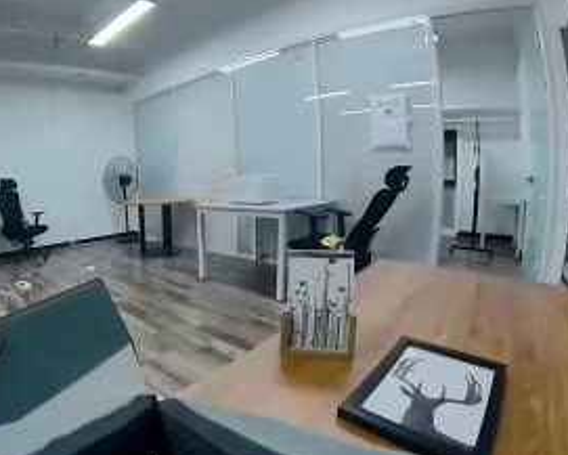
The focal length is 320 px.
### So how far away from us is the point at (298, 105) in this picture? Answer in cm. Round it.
354 centimeters

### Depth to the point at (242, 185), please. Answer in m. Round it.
3.09 meters

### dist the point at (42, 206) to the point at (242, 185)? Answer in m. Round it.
3.17 meters

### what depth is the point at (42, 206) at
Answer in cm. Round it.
374 centimeters

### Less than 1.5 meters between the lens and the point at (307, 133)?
no

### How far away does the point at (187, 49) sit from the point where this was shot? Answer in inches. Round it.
164 inches

